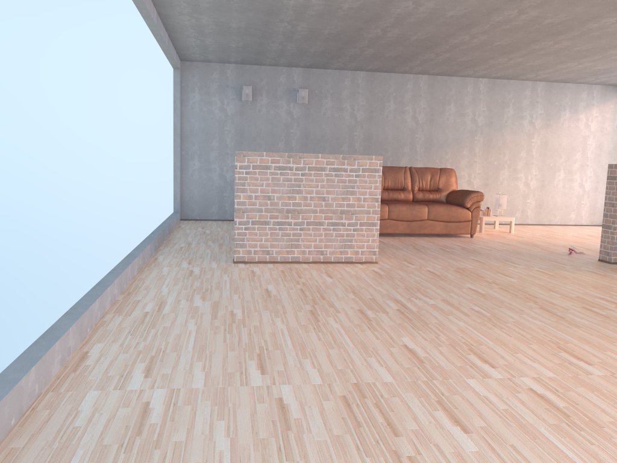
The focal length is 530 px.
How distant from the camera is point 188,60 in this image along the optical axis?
8186 millimetres

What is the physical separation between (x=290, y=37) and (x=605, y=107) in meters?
6.16

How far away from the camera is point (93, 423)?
195 cm

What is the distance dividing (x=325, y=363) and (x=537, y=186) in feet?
26.1

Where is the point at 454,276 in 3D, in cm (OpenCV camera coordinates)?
(131, 40, 479)

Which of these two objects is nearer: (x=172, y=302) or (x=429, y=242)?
(x=172, y=302)

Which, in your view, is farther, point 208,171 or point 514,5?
point 208,171

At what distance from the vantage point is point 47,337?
2.44 meters

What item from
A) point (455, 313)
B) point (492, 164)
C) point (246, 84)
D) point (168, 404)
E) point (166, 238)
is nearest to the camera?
point (168, 404)

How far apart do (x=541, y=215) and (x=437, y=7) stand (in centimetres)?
556

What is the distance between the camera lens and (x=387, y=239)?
7.11 metres

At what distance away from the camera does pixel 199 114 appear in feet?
27.5

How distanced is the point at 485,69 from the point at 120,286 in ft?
21.6

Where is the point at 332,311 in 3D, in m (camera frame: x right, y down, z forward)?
(0.16, 0.53, 3.53)

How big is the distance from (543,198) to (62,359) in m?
8.81

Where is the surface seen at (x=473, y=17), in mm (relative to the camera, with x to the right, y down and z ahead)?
(1655, -2151, 5365)

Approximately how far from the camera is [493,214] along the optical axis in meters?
8.65

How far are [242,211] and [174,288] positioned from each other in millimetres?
1245

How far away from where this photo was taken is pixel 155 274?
4.51 m

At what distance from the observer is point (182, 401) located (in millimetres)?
2152

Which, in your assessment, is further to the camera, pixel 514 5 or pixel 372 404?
pixel 514 5

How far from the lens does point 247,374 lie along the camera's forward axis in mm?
2448

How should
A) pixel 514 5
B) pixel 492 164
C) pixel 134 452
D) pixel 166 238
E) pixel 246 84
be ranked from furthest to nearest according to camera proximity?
pixel 492 164
pixel 246 84
pixel 166 238
pixel 514 5
pixel 134 452
